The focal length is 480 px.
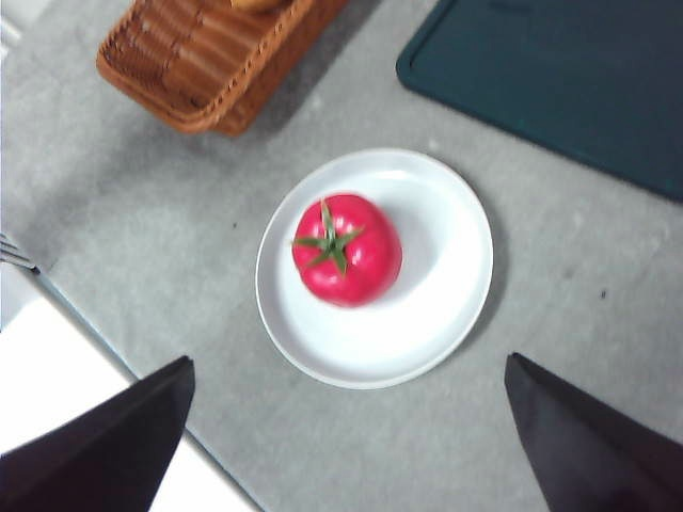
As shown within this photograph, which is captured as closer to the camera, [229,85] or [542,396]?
[542,396]

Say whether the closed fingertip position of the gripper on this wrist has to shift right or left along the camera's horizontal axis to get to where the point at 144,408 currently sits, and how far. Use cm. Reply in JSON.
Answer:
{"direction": "left", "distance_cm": 4.2}

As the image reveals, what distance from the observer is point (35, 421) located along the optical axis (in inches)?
17.08

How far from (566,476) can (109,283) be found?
0.456 m

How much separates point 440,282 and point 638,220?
13.7cm

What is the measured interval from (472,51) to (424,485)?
33.7 cm

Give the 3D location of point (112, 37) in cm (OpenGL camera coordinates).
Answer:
(-23.6, 21.6, -48.1)

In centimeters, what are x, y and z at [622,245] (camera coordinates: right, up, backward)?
(18.1, 0.6, -32.1)

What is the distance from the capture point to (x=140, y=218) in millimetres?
475

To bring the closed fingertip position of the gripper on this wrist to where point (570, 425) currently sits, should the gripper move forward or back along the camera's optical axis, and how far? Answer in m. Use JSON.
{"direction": "back", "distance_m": 0.032}

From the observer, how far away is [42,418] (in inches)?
17.05

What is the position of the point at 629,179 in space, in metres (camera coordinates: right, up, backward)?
(0.190, 0.051, -0.329)

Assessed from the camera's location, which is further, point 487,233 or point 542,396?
point 487,233

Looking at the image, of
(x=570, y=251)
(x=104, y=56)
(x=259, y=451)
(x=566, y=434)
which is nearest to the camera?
(x=566, y=434)

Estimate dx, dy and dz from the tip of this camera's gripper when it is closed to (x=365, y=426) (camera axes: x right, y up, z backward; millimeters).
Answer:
(10, -91, -216)

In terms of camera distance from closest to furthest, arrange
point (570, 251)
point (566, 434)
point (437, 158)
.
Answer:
point (566, 434)
point (570, 251)
point (437, 158)

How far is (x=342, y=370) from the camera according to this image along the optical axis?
0.350 meters

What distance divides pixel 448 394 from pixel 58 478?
0.284 meters

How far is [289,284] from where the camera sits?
390 millimetres

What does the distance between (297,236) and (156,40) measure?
317 mm

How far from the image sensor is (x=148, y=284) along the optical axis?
1.457 feet

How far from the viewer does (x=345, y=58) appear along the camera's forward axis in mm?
452

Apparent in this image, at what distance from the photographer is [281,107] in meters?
0.460

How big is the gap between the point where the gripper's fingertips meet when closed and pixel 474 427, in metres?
0.225

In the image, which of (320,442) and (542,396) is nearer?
(542,396)

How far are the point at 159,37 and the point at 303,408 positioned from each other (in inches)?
15.99

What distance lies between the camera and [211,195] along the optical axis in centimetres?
45.4
